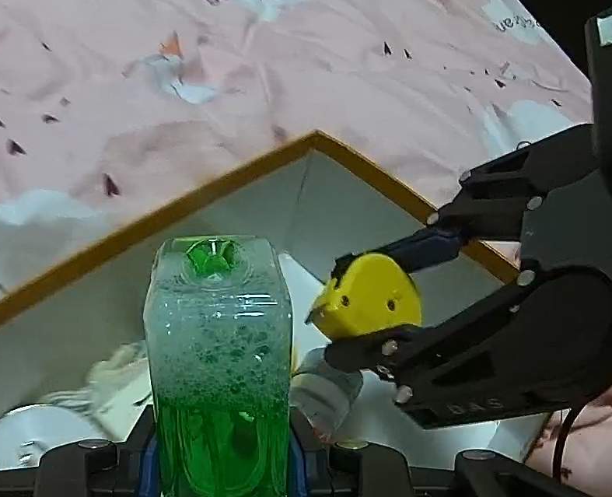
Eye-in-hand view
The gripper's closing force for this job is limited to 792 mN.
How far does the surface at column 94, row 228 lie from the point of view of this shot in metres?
Approximately 0.330 m.
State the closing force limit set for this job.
The closing force limit is 792 mN.
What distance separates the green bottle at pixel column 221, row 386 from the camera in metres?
Approximately 0.110 m.
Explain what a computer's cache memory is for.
Cache memory keeps frequently used data close to the processor so it can be reached quickly.
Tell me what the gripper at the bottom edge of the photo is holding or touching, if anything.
It is holding a clear container of bubbly green liquid between its jaws.
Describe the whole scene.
A pale box with a brown-orange rim sits on a pink patterned cloth and has several items inside. Dark gripper jaws reach in from the bottom edge, and a second black gripper comes in from the right. A clear container of foamy green liquid and a small yellow object stand out in the view.
